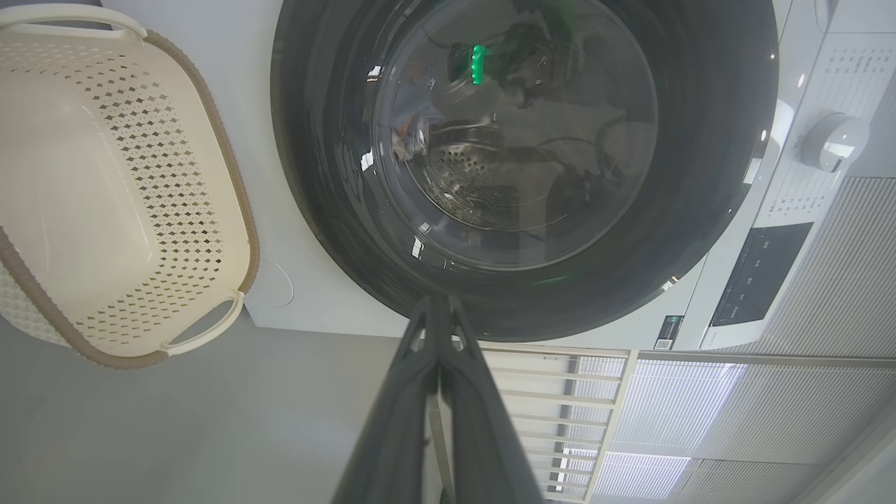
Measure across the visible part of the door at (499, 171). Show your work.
Real size ≈ 43.8 cm
Edge pixels: (285, 171), (745, 171)
Apparent size = 745 - 285 = 460 px
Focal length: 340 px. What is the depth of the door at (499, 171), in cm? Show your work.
Distance = focal length × real size / apparent size = 340 × 43.8 / 460 = 32.4 cm
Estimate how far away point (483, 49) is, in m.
0.320
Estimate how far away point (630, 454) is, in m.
0.821
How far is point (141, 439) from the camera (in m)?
0.406
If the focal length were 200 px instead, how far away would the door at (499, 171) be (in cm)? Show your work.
Distance = focal length × real size / apparent size = 200 × 43.8 / 460 = 19.0 cm
